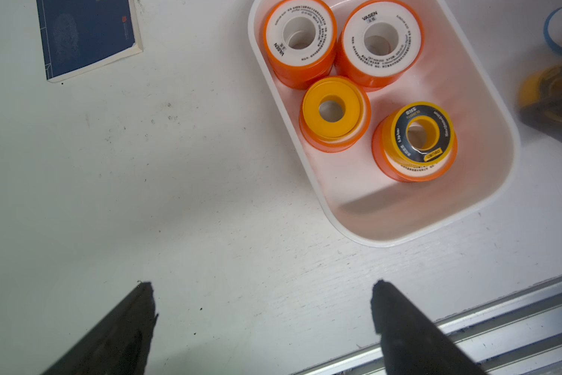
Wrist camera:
**Which way in the image should the dark blue booklet located at (83,5) be dragged so it ends up nearer the aluminium rail located at (537,304), right or left?
A: right B: left**
A

**Dragging the aluminium rail located at (537,304) to the right in the image: toward the centre or away from the centre?
A: away from the centre B: toward the centre**
A

**If the yellow sealing tape spool located at (552,91) were moved farther out on its current side of the gripper, which way would it go in the image, left or right?
A: right B: left**
A

**Which side edge of the frame is the yellow sealing tape spool located at (552,91) closest to: left or right?
A: right B: left**
A

**To set a sponge in the same half of the image as the dark blue booklet located at (83,5), should the robot put it in the left or right half?
A: right B: left**
B

